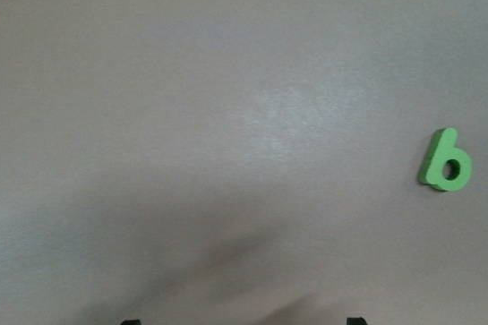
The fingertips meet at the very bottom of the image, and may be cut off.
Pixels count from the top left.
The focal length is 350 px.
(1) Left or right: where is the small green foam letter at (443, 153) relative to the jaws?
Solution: right
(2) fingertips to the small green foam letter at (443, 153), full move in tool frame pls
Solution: 4.2in to the right, 3.2in up and 1.3in forward
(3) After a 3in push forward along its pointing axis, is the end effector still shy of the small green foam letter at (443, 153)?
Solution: No
